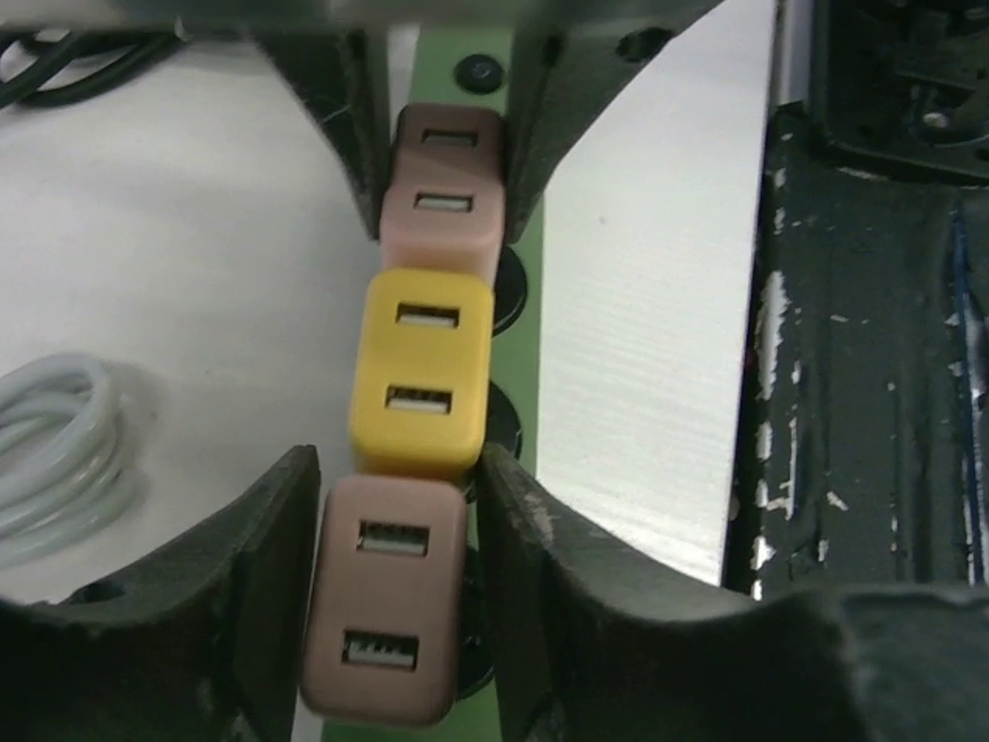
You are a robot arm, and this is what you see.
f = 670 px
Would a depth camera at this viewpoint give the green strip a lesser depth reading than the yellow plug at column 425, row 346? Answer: no
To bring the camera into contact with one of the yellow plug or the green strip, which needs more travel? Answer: the green strip
